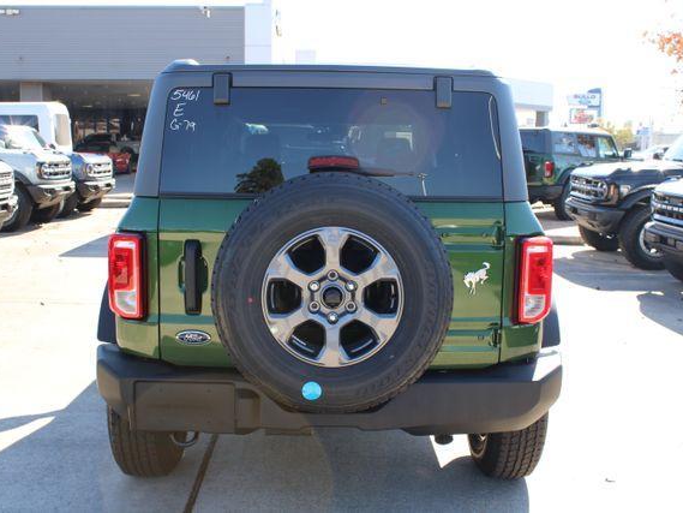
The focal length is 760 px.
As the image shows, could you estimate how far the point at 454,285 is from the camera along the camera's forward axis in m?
3.13

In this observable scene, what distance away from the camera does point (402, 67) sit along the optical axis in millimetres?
3241

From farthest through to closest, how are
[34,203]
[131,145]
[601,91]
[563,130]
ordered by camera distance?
[601,91] > [131,145] > [563,130] > [34,203]

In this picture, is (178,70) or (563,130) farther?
(563,130)

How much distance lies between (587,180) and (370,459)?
26.7 ft

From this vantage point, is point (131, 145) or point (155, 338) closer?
point (155, 338)

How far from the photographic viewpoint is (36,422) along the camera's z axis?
14.7 feet

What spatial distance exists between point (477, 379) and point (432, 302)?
525mm

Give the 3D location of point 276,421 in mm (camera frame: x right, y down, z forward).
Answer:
(-256, 648, 2989)

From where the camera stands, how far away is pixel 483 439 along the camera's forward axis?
12.6ft

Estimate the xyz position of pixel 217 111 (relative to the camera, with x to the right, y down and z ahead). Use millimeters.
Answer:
(-527, -619, 3232)

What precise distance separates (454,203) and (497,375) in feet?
2.42

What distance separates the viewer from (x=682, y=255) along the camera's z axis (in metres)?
8.10

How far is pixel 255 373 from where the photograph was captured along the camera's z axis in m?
2.79

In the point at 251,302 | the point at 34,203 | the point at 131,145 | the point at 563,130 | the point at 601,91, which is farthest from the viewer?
the point at 601,91

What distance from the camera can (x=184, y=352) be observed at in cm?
314

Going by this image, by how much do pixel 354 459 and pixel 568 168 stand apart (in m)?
13.4

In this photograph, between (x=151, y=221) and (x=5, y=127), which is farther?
(x=5, y=127)

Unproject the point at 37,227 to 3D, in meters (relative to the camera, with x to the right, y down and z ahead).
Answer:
(-5.68, -0.54, 14.16)

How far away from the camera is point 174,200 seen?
3.14 meters

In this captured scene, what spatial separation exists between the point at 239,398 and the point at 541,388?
124cm

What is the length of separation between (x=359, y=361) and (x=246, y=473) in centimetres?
140

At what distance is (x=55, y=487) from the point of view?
365 cm
